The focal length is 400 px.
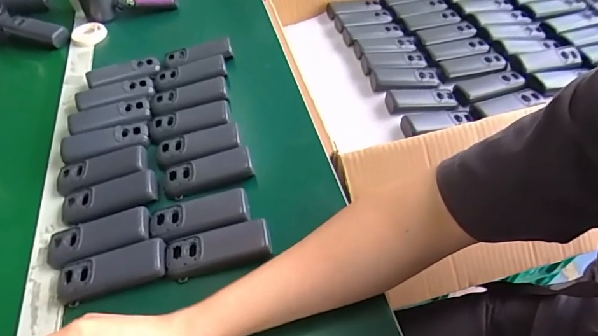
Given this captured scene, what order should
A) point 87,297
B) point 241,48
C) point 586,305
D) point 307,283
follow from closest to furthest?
1. point 307,283
2. point 87,297
3. point 586,305
4. point 241,48

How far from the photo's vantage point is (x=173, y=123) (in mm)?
516

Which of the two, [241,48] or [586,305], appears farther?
[241,48]

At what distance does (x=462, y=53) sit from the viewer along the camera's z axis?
66.3cm

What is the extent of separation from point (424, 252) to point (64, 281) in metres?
0.34

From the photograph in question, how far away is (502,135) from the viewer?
1.031 feet

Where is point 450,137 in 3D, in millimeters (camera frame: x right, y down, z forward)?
(188, -38, 500)

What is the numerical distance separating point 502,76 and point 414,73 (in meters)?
0.13

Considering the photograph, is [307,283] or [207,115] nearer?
[307,283]

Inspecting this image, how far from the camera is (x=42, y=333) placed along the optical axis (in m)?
0.38

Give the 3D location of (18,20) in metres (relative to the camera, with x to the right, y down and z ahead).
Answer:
(-0.472, -0.247, 0.676)

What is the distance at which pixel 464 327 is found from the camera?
0.52 metres

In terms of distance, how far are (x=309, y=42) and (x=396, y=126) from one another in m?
0.26

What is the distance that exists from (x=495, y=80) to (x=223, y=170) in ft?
1.44

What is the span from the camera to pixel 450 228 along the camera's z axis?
0.34m

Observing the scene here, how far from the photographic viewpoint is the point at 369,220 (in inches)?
13.40

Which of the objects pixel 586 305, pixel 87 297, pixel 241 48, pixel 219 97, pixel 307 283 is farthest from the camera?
pixel 241 48

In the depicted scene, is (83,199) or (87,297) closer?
(87,297)

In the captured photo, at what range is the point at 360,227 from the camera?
34.1cm

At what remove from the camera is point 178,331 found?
31.4 centimetres

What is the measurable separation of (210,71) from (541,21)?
57.6cm

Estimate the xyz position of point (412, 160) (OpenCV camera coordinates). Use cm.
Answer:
(14.0, -1.0, 49.7)

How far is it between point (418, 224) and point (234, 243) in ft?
0.59
